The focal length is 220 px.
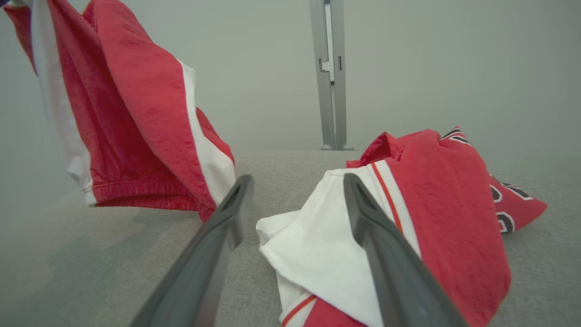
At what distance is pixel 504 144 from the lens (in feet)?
1.829

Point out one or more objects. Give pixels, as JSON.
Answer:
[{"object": "hanging garment", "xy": [136, 114]}]

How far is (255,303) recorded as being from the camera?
0.185 m

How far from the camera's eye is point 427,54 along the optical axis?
522mm

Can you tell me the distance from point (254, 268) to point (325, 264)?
74 mm

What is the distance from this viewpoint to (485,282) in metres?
0.135

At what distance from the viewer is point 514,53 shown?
0.465m

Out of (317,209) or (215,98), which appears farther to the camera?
(215,98)

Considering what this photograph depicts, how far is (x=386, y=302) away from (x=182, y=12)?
2.804ft

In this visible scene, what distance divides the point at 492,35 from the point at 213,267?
2.235 ft

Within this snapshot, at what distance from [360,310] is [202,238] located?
0.129 m

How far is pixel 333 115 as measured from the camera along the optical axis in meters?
0.678

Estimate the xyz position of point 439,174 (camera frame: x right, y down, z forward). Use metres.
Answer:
(0.116, 0.008, 0.173)

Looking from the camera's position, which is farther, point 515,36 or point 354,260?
point 515,36

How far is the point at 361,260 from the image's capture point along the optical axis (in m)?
0.170

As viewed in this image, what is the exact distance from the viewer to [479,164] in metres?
0.168

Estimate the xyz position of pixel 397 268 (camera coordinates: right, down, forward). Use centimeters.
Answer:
(3.0, 2.9, 6.2)

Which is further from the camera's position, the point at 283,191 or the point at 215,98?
the point at 215,98
